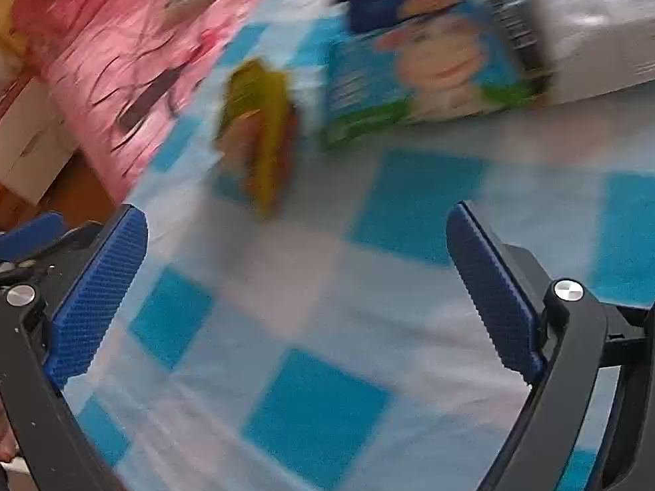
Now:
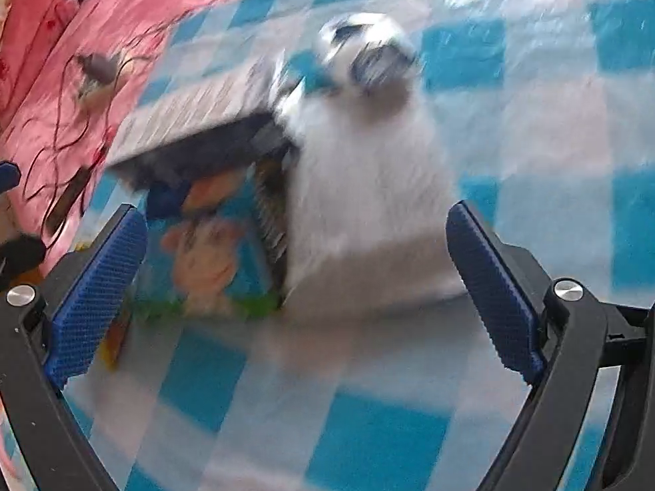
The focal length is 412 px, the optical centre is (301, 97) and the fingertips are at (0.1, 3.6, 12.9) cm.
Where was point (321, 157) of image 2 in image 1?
out of view
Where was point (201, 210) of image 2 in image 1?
[426, 12]
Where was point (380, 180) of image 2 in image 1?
out of view
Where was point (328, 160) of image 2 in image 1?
out of view
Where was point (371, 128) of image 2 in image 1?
out of view
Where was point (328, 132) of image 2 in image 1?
out of view
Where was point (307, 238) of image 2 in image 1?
[562, 19]
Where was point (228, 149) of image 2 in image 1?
out of view
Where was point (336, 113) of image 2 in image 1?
out of view
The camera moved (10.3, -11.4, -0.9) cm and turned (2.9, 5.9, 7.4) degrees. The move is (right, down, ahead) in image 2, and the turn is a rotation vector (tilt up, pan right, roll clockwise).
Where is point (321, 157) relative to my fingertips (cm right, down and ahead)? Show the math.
Same point in image 1: out of view, so can't triangulate
Depth: about 21.7 cm
Right of the camera = (x - centre x) * depth / focal length = (321 - 301) * 21.7 / 412 = 1.1 cm
Down from the camera = (y - centre y) * depth / focal length = (157 - 97) * 21.7 / 412 = 3.2 cm
Offset = (right, down, depth) - fingertips = (1.1, 3.2, 21.7) - (0.1, 3.6, 12.9) = (1.0, -0.4, 8.8) cm
Between the fingers? no
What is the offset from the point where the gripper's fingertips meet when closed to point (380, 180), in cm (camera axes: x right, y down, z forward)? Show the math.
Same point in image 1: out of view, so can't triangulate
Depth: about 19.3 cm
Right of the camera = (x - centre x) * depth / focal length = (380 - 301) * 19.3 / 412 = 3.7 cm
Down from the camera = (y - centre y) * depth / focal length = (180 - 97) * 19.3 / 412 = 3.9 cm
Offset = (right, down, depth) - fingertips = (3.7, 3.9, 19.3) - (0.1, 3.6, 12.9) = (3.6, 0.3, 6.4) cm
Between the fingers? no
